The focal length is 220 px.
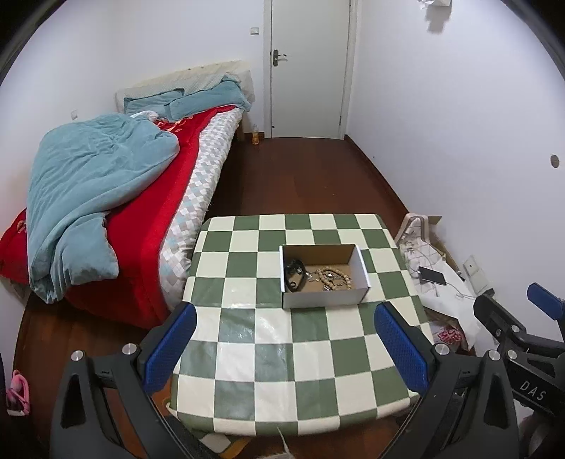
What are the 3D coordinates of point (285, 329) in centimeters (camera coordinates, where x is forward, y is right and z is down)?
(40.2, 0.2, 17.8)

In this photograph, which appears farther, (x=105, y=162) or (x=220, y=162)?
(x=220, y=162)

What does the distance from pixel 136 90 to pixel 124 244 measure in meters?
2.205

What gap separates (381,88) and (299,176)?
3.364 ft

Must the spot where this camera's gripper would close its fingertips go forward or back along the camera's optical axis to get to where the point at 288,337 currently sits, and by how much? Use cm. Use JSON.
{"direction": "forward", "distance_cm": 26.0}

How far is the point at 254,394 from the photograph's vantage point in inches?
12.16

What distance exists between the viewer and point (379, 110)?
4.609ft

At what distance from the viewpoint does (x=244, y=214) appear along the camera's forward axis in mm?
1296

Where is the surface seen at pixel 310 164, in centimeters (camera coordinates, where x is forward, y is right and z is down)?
(178.8, 22.9, -65.3)

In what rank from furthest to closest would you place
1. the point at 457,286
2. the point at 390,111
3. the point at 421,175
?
the point at 390,111
the point at 421,175
the point at 457,286

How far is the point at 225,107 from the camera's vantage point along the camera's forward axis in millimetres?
1507

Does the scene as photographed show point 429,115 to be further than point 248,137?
No

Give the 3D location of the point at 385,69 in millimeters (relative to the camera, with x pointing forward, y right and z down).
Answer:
(1145, 775, -1314)

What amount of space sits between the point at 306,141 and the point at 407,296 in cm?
211.9

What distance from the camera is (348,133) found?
2.157m

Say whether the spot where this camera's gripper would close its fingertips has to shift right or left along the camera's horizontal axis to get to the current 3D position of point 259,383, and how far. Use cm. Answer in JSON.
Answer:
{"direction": "left", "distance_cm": 4.4}

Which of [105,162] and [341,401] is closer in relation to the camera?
[341,401]

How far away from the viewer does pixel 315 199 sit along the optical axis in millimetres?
1430

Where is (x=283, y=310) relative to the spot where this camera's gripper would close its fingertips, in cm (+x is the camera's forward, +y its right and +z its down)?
(30.0, -0.2, 11.2)

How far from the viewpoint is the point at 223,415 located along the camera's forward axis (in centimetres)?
27.4

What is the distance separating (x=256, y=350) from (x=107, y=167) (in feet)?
2.578

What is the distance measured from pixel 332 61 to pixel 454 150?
1.620m

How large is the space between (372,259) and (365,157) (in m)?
1.616

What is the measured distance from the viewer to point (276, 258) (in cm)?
52.5

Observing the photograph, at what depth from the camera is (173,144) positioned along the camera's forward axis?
80.1 cm

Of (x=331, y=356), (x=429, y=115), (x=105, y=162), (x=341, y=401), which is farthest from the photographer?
(x=429, y=115)

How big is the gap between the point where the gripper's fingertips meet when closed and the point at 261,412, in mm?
308
